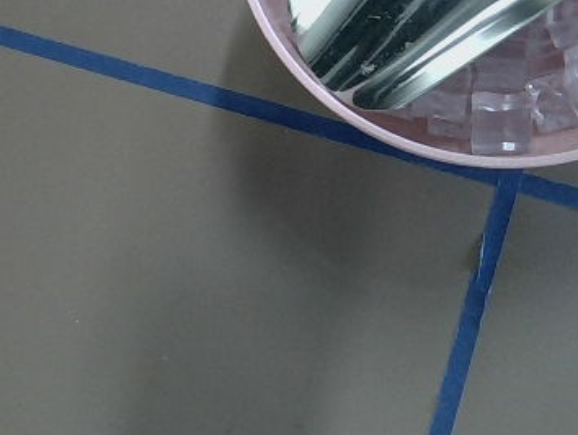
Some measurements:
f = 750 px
Depth of pixel 263,345 from the viewer?
36.4 cm.
What is the distance between the camera and pixel 36,251?
37.5 cm.
Estimate the camera's range to pixel 420,360.
35.9 cm.
Tell me how far it is between pixel 306,33 and pixel 53,321.
18.7 cm.
